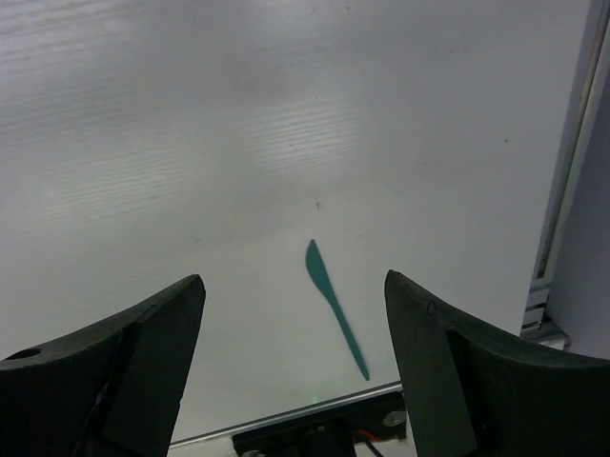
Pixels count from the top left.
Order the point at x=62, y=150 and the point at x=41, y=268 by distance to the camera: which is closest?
point at x=62, y=150
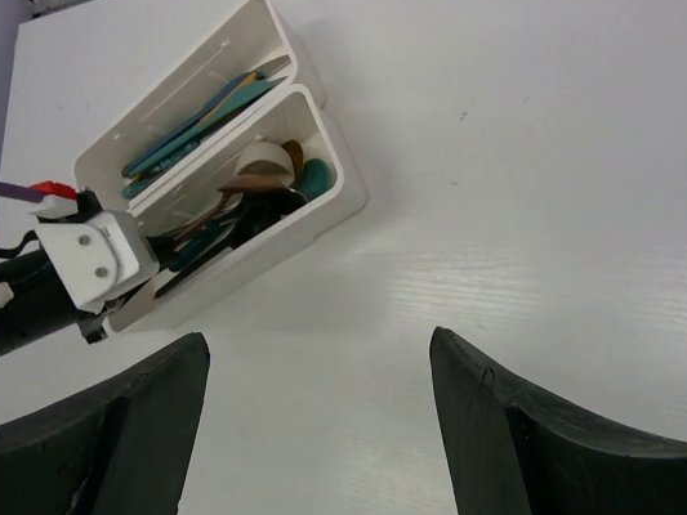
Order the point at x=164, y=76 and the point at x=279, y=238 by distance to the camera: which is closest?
point at x=279, y=238
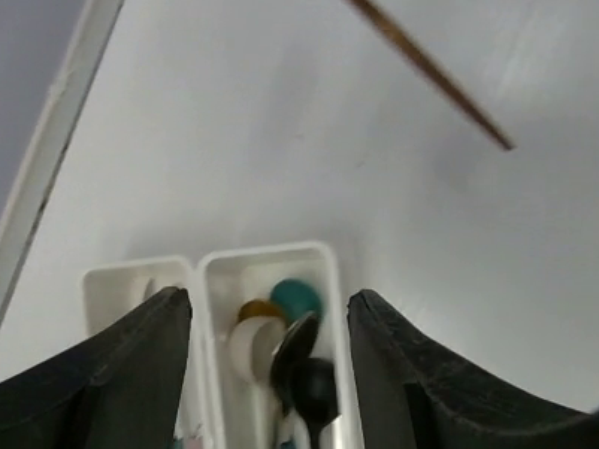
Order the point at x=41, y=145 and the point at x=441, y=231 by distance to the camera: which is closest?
point at x=441, y=231
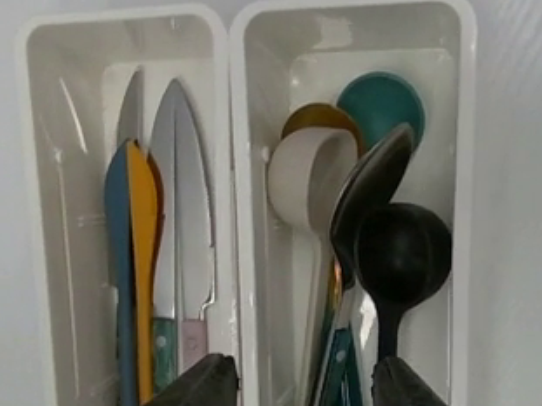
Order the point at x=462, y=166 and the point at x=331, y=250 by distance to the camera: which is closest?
point at x=462, y=166
